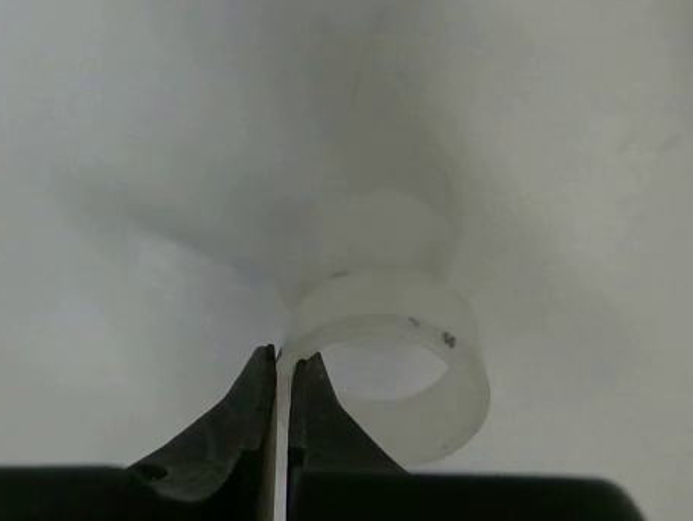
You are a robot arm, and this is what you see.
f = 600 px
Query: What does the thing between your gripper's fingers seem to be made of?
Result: It seems to be made of translucent, whitish plastic.
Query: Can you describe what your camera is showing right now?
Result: My dark, pointed gripper fingers are pinching the side of a cloudy white ring-shaped object over a plain pale surface with soft shadows.
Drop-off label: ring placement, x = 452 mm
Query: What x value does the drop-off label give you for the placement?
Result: The label gives an x value of 452 mm.
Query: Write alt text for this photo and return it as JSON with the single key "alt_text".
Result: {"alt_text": "Dark gripper fingers closed on the edge of a translucent white ring above a pale surface"}
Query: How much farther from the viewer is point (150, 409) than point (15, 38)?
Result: 6.3 cm.
